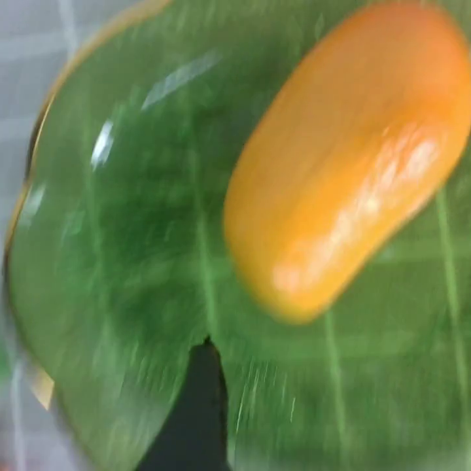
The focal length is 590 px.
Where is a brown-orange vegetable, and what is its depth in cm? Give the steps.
Pixel: (352, 152)
Edge pixels: (236, 266), (459, 30)
Apparent size = √((459 - 236)² + (266 - 30)²) = 325 px
Actual size ≈ 10.8 cm
Distance = focal length · actual size / apparent size = 590 · 10.8 / 325 = 19.6 cm
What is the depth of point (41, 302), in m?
0.240
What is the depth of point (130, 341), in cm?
26.0
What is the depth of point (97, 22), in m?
0.271
